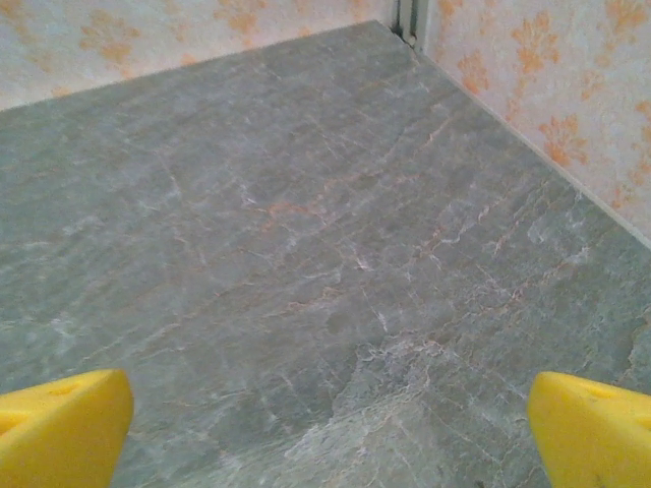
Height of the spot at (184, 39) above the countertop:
1.9 centimetres.
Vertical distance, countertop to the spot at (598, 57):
4.9 centimetres.
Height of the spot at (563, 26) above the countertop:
5.6 centimetres.
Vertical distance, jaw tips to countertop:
11.2 centimetres.
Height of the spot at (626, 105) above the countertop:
3.0 centimetres.
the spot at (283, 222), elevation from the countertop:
0.0 centimetres.
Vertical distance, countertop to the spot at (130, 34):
3.6 centimetres.
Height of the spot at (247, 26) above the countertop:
1.7 centimetres.
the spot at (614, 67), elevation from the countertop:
4.8 centimetres.
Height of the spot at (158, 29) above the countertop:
3.4 centimetres.
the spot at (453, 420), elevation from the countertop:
0.0 centimetres.
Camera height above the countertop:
20.6 centimetres.
